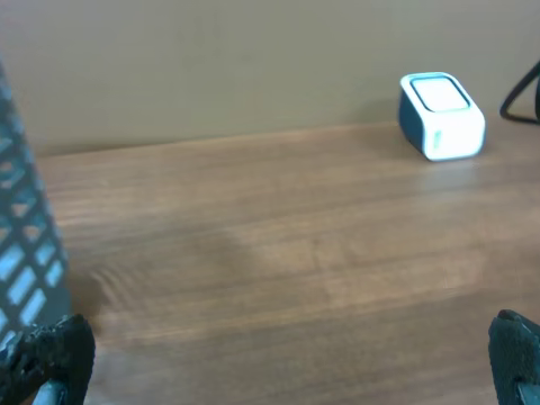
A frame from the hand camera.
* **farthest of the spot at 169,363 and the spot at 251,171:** the spot at 251,171
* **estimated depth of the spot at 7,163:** 25.1 cm
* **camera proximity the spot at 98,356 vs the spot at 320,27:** the spot at 98,356
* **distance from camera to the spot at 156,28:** 52.0 cm
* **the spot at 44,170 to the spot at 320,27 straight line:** 46.0 cm
